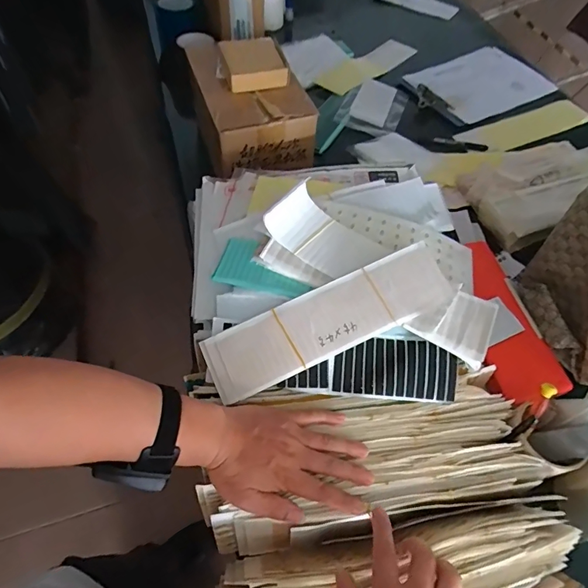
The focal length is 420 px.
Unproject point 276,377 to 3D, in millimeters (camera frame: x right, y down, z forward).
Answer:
(-20, 95, 480)

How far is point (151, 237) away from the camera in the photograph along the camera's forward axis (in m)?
1.794

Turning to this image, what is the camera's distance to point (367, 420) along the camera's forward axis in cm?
48.2

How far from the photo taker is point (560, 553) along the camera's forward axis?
42.5 cm

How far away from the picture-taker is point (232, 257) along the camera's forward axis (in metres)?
0.539

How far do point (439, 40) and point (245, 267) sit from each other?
1.068 metres

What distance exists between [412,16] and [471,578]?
134.1 cm

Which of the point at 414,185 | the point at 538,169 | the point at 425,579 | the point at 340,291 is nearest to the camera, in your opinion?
the point at 425,579

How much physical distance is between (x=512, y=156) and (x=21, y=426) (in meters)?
0.892

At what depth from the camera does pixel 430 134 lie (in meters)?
0.886

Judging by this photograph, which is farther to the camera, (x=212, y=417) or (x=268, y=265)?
(x=268, y=265)

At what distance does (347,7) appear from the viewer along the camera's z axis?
4.273ft

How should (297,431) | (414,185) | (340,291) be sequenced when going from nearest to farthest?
(297,431) < (340,291) < (414,185)

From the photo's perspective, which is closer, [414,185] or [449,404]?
[449,404]

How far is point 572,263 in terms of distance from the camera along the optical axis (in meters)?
0.582

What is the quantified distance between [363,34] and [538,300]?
3.330 feet

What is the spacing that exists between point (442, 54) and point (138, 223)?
132.1 cm

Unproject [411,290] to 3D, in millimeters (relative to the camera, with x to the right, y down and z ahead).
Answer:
(138, -4, 498)

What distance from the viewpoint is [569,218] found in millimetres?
577

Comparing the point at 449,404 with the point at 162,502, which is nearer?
the point at 449,404

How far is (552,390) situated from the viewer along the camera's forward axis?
1.615 ft

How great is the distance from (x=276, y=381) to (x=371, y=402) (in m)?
0.113

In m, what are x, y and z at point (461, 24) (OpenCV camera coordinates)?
(0.460, -0.739, 1.165)
